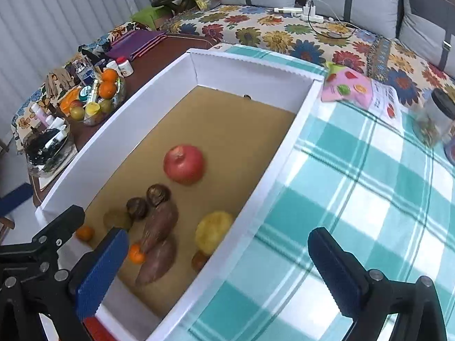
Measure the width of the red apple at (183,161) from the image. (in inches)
2.6 inches
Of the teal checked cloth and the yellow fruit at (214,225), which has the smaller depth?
The yellow fruit
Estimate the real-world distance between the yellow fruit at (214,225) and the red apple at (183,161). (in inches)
4.7 inches
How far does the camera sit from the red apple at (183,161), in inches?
12.9 inches
